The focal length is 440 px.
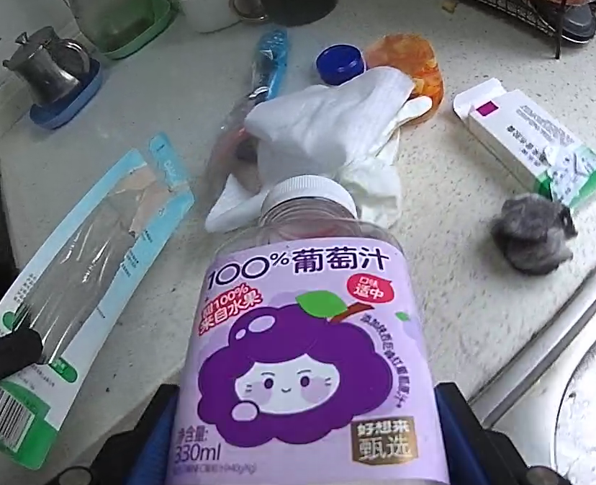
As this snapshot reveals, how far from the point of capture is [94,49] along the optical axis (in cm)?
57.2

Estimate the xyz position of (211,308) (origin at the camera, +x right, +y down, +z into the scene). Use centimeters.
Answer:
(-2.2, 1.7, 11.0)

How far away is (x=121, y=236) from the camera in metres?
0.248

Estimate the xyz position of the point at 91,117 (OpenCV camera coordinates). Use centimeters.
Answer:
(-26.5, -16.5, 50.8)

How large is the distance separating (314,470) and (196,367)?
39mm

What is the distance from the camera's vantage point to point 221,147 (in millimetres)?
372

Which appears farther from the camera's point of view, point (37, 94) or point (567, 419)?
point (37, 94)

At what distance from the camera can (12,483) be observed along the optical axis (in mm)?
303

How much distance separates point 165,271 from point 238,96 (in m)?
0.196

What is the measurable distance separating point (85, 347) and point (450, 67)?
0.375m

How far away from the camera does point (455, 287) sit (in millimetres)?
280

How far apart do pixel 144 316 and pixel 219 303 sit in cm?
25.9

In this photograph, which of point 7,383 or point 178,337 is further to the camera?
point 178,337

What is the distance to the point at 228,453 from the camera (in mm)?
79

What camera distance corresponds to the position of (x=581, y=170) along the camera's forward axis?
0.853 ft

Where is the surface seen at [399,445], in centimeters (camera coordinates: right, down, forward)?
(2.0, 3.9, 7.7)

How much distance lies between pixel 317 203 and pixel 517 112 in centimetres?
23.9

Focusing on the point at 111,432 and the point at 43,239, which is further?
the point at 43,239

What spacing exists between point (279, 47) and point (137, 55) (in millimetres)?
252

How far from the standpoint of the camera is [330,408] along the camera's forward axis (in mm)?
83

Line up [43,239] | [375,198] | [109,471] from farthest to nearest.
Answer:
[43,239]
[375,198]
[109,471]

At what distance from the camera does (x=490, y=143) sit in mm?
307

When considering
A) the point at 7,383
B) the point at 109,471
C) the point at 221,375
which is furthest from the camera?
the point at 7,383
